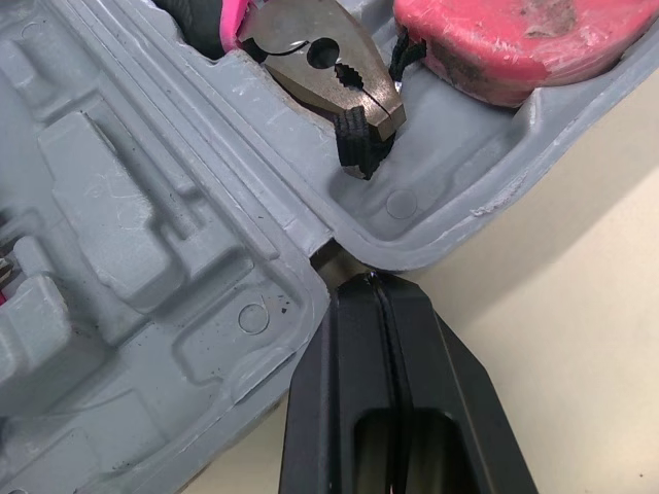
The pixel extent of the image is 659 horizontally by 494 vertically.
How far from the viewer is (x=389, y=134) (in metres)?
0.11

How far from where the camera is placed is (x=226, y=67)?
0.378 feet

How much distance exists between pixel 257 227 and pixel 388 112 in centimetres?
4.4

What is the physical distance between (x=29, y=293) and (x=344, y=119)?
90mm

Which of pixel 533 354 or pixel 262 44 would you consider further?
pixel 262 44

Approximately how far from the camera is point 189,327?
0.331 ft

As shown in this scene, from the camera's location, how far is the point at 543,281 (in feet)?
0.33

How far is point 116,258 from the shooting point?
0.10 m

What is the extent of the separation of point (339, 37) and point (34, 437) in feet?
0.42

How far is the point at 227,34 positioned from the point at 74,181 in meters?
0.06

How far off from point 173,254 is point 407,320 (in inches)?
2.38

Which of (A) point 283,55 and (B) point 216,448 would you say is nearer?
(B) point 216,448

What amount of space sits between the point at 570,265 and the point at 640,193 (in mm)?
27

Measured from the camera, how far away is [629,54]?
0.311 feet

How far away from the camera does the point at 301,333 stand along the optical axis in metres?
0.08

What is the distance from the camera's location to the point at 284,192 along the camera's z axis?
9.9cm

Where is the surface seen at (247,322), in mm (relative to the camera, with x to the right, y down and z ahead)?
(-21, 19, 102)

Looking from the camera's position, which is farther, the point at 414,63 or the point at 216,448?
the point at 414,63

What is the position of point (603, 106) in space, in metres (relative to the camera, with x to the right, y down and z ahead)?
(0.060, -0.031, 0.089)

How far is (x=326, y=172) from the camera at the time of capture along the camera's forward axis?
101 mm

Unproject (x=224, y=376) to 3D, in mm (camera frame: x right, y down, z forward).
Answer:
(-26, 32, 99)
